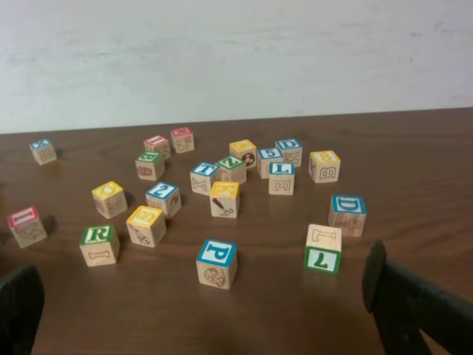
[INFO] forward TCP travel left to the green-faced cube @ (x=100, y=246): 186 millimetres
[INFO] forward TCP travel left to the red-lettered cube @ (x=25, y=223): 226 millimetres
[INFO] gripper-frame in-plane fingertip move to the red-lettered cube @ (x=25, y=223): Left 196 millimetres and down 123 millimetres
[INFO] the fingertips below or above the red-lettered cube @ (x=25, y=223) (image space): Below
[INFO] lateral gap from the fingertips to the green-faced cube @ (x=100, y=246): Left 101 millimetres
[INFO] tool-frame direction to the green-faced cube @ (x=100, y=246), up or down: Down
